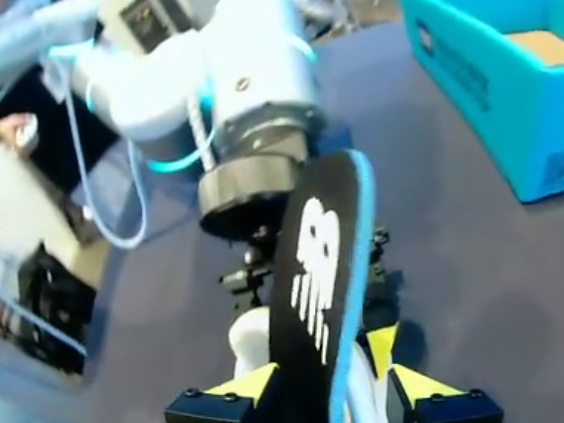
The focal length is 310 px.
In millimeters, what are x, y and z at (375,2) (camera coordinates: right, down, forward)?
(993, -2644, 3110)

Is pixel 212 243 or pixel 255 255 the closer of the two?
pixel 255 255

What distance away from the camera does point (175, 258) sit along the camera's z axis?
1.374ft

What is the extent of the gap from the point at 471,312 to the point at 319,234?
0.171 meters

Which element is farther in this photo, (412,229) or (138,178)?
(138,178)

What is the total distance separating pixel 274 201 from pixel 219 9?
0.243 m

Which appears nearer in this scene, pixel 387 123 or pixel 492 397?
pixel 492 397

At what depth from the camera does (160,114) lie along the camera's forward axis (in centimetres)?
26.9

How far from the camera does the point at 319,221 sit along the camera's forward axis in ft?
0.362

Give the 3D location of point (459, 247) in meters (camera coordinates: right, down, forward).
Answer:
(0.151, 0.028, 0.234)

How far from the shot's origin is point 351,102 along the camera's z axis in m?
0.442

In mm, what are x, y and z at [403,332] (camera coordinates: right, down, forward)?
(93, 93, 216)

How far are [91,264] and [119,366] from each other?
2.582 metres

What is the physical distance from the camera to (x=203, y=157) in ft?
0.897

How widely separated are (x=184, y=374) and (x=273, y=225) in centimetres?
22.4

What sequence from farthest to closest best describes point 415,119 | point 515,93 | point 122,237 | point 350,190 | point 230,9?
point 122,237
point 415,119
point 230,9
point 515,93
point 350,190

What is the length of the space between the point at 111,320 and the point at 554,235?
22.74 inches

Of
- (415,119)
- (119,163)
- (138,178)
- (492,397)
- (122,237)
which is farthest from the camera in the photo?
(119,163)

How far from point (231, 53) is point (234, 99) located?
0.052m

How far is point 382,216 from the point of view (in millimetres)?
293

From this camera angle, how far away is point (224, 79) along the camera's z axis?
242mm

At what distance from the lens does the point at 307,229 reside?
11.7cm

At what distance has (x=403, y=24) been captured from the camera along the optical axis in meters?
0.570
